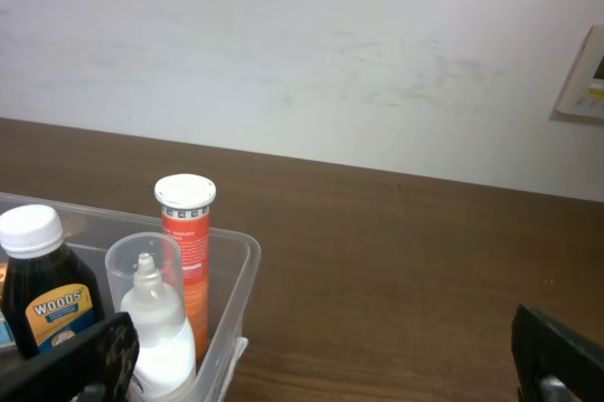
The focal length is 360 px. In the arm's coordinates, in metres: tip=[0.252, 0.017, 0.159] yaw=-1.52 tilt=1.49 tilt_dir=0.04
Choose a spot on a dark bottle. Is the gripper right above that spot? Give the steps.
Dark bottle: at (50, 305)
Going straight down, the gripper lands: below the image
Error right in the image ≈ -0.151 m
Error up in the image ≈ 0.099 m
Image right, in the arm's axes = (cos(yaw), sin(yaw)) = (cos(-1.52), sin(-1.52)) = (0.051, -0.999)
Image up, in the arm's axes = (-sin(yaw), cos(yaw)) = (0.999, 0.051)
Move = error right · image right + error up · image up = -0.151 · (0.051, -0.999) + 0.099 · (0.999, 0.051) = (0.091, 0.156) m
New position = tip + move = (0.252, 0.017) + (0.091, 0.156) = (0.343, 0.173) m
Length of the move = √(0.091² + 0.156²) = 0.181 m
Lined up (within 0.02 m)? 0.181 ≥ 0.02, so no
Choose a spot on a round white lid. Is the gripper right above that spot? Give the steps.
Round white lid: at (185, 191)
Going straight down, the gripper lands: below the image
Error right in the image ≈ -0.070 m
Error up in the image ≈ 0.121 m
Image right, in the arm's axes = (cos(yaw), sin(yaw)) = (cos(-1.52), sin(-1.52)) = (0.051, -0.999)
Image up, in the arm's axes = (-sin(yaw), cos(yaw)) = (0.999, 0.051)
Move = error right · image right + error up · image up = -0.070 · (0.051, -0.999) + 0.121 · (0.999, 0.051) = (0.117, 0.076) m
New position = tip + move = (0.252, 0.017) + (0.117, 0.076) = (0.369, 0.093) m
Length of the move = √(0.117² + 0.076²) = 0.140 m
Lined up (within 0.02 m)? 0.140 ≥ 0.02, so no
